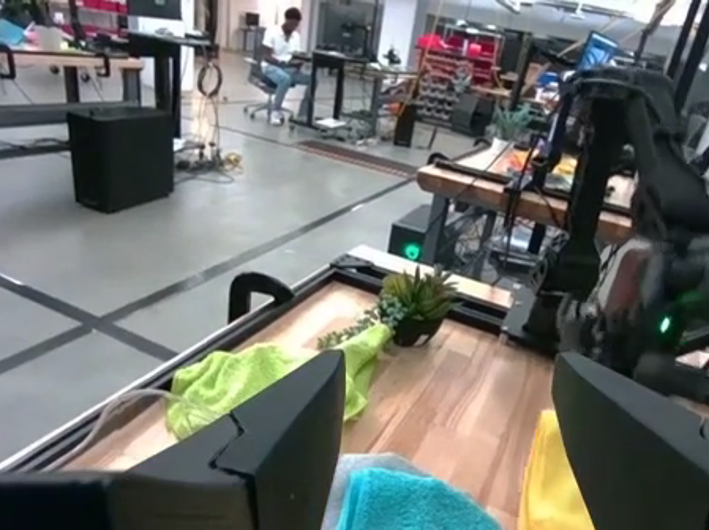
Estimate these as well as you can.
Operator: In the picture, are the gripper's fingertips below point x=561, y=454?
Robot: No.
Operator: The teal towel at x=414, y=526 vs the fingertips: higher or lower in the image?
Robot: Lower.
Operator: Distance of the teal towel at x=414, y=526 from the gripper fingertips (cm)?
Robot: 33.3 centimetres.
